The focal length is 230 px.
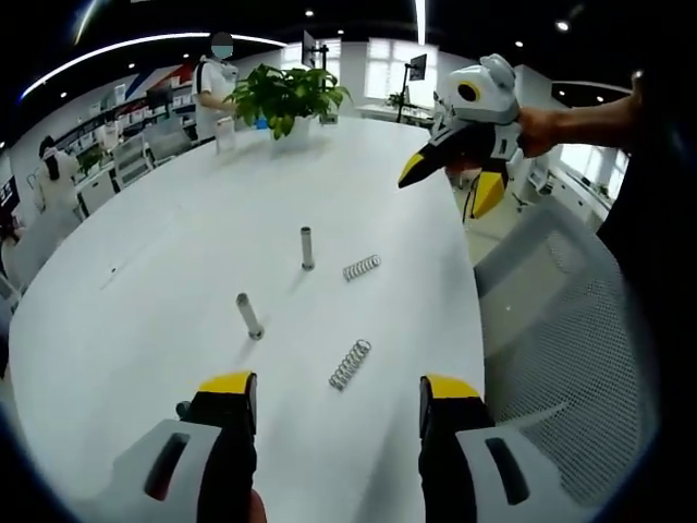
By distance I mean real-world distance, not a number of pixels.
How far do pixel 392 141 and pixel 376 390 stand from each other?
1.017 metres

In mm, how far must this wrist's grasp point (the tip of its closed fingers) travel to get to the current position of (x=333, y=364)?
91

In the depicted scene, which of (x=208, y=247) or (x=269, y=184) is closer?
(x=208, y=247)

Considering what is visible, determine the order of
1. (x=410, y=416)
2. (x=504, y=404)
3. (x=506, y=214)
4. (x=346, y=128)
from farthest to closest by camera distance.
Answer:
(x=506, y=214) > (x=346, y=128) > (x=504, y=404) > (x=410, y=416)

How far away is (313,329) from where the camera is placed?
0.227 meters

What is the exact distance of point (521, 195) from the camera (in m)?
2.425

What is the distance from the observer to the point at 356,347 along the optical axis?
0.212 metres

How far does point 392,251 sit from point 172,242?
0.372m

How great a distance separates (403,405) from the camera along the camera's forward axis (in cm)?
17.2

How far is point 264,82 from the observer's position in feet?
1.567

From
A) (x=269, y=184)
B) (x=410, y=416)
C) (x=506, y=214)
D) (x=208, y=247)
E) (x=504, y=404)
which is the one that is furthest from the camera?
(x=506, y=214)

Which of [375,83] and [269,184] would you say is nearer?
[269,184]

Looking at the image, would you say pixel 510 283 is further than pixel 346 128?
No

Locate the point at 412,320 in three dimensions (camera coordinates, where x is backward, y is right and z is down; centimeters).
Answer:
(-23.9, 7.6, 5.4)

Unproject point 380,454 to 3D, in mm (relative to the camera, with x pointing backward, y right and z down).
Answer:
(-140, 30, 148)

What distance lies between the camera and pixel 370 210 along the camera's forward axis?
40.6cm

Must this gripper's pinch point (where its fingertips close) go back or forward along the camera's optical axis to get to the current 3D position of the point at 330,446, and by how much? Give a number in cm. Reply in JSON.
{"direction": "forward", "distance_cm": 3.0}

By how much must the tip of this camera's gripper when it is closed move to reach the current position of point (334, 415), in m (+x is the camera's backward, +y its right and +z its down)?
(-0.050, -0.010, 0.062)

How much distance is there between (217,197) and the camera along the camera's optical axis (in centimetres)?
44.1

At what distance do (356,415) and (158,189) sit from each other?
79.1cm

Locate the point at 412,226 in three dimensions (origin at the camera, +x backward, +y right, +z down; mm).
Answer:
(-378, 119, -77)

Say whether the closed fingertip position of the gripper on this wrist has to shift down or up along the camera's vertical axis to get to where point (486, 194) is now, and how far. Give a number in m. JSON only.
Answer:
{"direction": "up", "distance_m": 0.123}

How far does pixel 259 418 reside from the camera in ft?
0.516

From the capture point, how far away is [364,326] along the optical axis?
23.3cm

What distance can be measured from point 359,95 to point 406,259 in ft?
17.900

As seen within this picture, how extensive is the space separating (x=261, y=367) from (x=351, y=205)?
0.321 m

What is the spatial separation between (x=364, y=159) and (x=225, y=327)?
0.612m
